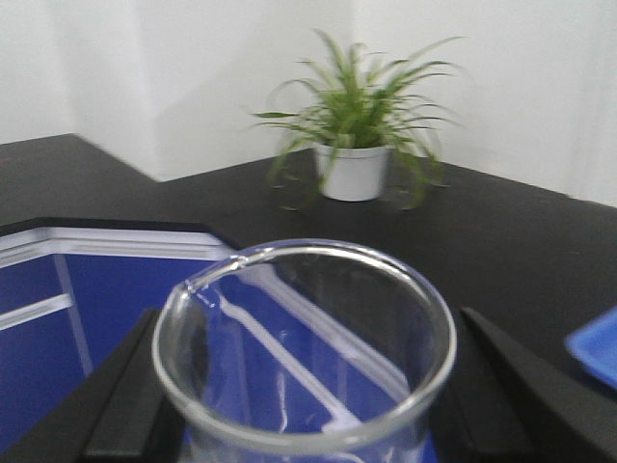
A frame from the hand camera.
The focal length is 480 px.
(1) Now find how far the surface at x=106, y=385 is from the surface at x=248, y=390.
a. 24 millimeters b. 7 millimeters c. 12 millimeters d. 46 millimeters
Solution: d.
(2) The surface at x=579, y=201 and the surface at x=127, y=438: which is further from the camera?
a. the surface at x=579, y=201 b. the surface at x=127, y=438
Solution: a.
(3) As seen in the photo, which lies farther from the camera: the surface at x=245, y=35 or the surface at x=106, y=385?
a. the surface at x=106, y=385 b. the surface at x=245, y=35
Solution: b.
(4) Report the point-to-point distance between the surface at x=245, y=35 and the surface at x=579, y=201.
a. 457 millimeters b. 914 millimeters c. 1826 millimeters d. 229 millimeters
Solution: b.
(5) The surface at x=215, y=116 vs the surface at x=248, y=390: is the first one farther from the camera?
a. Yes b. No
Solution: a.
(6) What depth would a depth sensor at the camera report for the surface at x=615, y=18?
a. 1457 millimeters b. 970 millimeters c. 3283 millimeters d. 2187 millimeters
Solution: b.
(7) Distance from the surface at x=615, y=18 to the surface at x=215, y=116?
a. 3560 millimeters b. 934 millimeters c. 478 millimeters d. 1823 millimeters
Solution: b.
